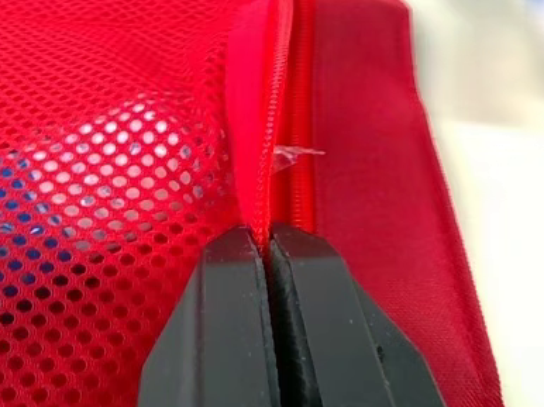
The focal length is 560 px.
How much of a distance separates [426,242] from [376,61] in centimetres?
6.0

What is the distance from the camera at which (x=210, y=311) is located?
67mm

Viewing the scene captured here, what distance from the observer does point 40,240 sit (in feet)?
0.331

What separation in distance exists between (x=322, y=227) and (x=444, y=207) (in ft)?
0.112

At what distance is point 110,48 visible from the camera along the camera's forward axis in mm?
143

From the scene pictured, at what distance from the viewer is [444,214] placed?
134mm

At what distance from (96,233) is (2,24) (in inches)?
3.30

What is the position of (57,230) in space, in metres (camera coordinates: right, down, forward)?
(-0.041, 0.005, 0.102)

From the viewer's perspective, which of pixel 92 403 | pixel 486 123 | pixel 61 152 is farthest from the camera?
pixel 486 123

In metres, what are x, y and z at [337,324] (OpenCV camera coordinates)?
(0.008, 0.014, 0.067)

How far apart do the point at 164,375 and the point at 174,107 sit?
75 mm

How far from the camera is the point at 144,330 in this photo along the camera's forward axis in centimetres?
9.5

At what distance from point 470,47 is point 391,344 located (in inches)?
5.73

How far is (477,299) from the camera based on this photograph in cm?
12.2

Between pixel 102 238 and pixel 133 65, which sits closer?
pixel 102 238

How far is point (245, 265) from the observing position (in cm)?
7.5

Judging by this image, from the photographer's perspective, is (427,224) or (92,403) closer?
(92,403)

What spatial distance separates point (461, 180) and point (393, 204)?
0.028 meters

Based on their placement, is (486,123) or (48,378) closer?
(48,378)

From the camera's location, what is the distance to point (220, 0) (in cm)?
15.9

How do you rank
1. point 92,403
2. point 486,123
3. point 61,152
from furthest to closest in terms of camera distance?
point 486,123, point 61,152, point 92,403

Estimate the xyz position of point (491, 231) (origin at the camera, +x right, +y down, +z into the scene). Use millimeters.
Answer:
(51, 7, 137)

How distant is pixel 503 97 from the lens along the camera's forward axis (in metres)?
0.171
